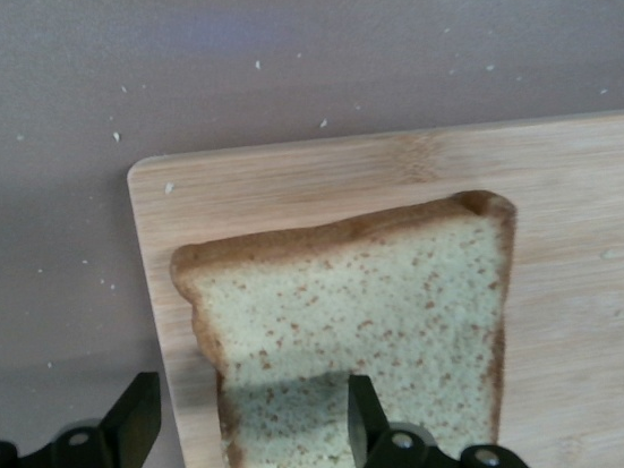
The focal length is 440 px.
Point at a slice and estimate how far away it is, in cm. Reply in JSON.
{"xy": [390, 295], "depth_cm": 14.9}
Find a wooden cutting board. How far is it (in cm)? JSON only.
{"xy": [571, 172], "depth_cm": 16.5}
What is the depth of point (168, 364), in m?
0.166
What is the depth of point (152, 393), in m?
0.146
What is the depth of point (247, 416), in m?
0.155
